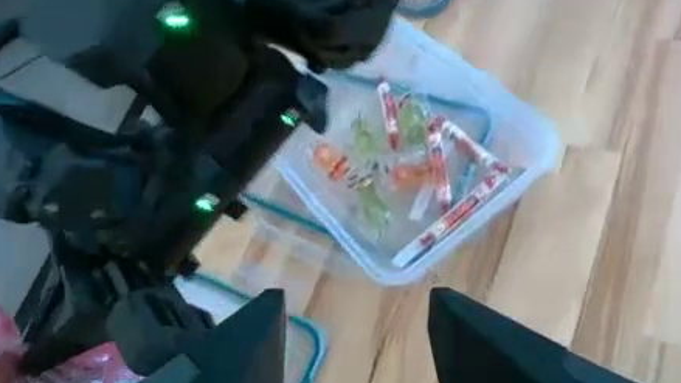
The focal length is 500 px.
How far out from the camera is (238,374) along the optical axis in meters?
0.065

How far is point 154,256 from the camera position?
0.240 metres

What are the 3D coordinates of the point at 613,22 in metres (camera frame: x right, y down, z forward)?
(0.267, -0.165, 0.515)

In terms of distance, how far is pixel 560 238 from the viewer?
43.3cm

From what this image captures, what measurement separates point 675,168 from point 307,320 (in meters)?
0.342

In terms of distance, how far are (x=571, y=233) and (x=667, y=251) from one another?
0.231 feet

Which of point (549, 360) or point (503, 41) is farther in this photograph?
point (503, 41)

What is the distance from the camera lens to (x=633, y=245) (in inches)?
16.29

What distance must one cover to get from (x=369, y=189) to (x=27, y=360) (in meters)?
0.322

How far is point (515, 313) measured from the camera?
0.415m

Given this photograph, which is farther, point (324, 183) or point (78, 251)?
point (324, 183)

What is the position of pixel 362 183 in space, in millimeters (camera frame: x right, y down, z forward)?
(21, -7, 501)

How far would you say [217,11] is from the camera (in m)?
0.207

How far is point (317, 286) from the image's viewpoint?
1.564 ft

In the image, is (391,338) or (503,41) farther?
(503,41)

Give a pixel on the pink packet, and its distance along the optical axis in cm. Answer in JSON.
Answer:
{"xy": [14, 379], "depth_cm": 26.6}

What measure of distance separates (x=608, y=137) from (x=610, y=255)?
0.112 m

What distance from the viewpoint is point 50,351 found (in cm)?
25.8
